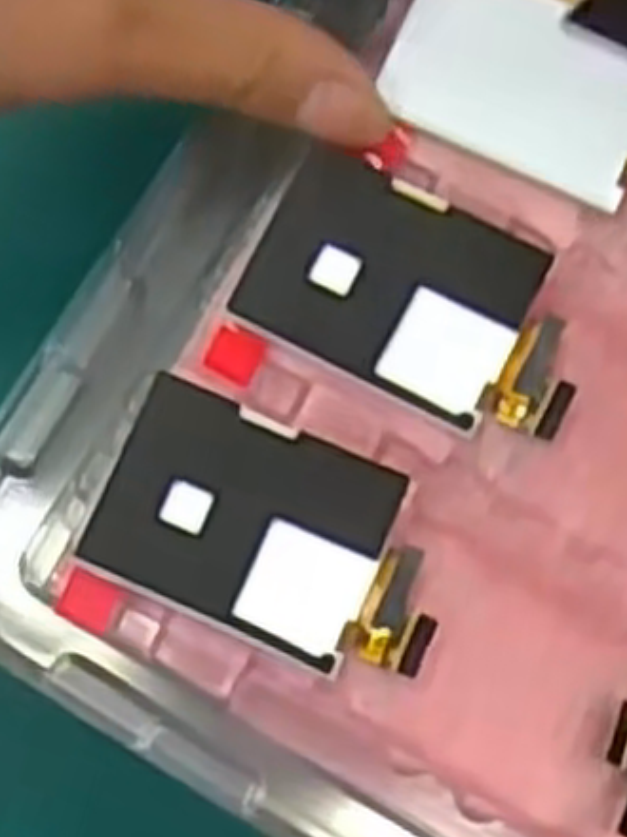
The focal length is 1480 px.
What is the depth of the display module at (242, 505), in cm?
24.3
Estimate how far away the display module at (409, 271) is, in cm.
25.0
